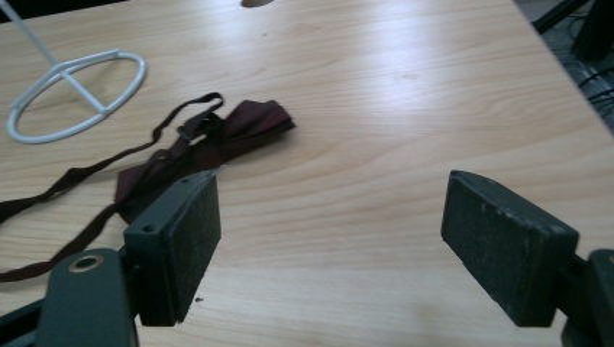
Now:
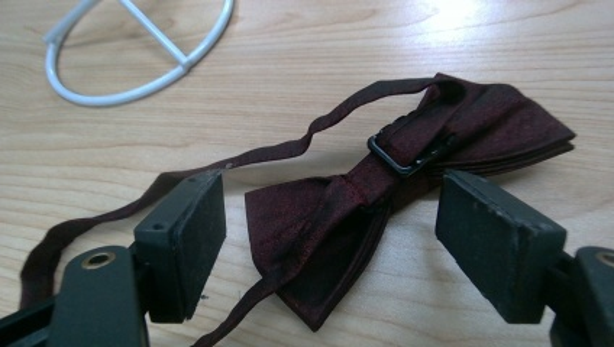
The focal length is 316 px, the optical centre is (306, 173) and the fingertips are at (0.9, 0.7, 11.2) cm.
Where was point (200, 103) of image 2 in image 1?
[110, 133]
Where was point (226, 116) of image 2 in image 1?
[125, 139]
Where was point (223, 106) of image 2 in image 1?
[124, 134]
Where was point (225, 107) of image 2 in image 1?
[125, 134]
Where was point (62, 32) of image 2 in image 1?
[25, 102]
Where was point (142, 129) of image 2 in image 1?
[68, 152]
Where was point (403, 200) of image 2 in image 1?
[204, 162]
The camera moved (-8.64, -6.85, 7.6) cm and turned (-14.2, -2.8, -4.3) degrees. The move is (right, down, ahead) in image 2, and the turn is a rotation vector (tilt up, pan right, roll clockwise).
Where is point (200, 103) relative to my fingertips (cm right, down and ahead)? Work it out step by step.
Same point in image 1: (110, 133)
Lens distortion: small
With the camera's turn undone = (110, 133) rotated by (14.2, 2.8, 4.3) degrees = (125, 36)
Parallax in x = 125 − 200 = -75 px
Pixels from centre = 125 − 306 = -181 px
Depth = (focal length × move right − pixels from centre × move ahead) ÷ parallax = (316 × (-8.64) − (-181) × 7.6) ÷ (-75) = (-2730.24 − (-1375.6)) ÷ (-75) = -1354.64 ÷ (-75) = 18.1 cm
Right of the camera = (x − centre x) × depth ÷ focal length = (200 − 306) × 18.1 ÷ 316 = -6.1 cm
Down from the camera = (y − centre y) × depth ÷ focal length = (103 − 173) × 18.1 ÷ 316 = -4.0 cm
From the fingertips = (right, down, depth) − fingertips = (-6.1, -4.0, 18.1) − (0.9, 0.7, 11.2) = (-7.0, -4.7, 6.9) cm
Between the fingers? no
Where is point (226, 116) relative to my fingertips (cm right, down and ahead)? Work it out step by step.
Same point in image 1: (125, 139)
Lens distortion: small
With the camera's turn undone = (125, 139) rotated by (14.2, 2.8, 4.3) degrees = (140, 44)
Parallax in x = 140 − 226 = -86 px
Pixels from centre = 140 − 306 = -166 px
Depth = (focal length × move right − pixels from centre × move ahead) ÷ parallax = (316 × (-8.64) − (-166) × 7.6) ÷ (-86) = (-2730.24 − (-1261.6)) ÷ (-86) = -1468.64 ÷ (-86) = 17.1 cm
Right of the camera = (x − centre x) × depth ÷ focal length = (226 − 306) × 17.1 ÷ 316 = -4.3 cm
Down from the camera = (y − centre y) × depth ÷ focal length = (116 − 173) × 17.1 ÷ 316 = -3.1 cm
From the fingertips = (right, down, depth) − fingertips = (-4.3, -3.1, 17.1) − (0.9, 0.7, 11.2) = (-5.2, -3.8, 5.9) cm
Between the fingers? no
